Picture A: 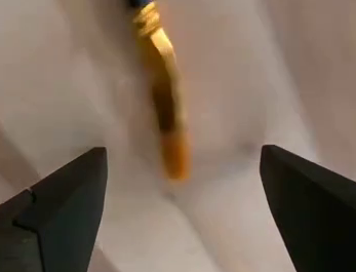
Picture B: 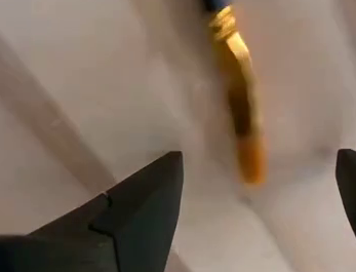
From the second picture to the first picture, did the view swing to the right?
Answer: yes
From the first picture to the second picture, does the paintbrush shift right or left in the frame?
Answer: right
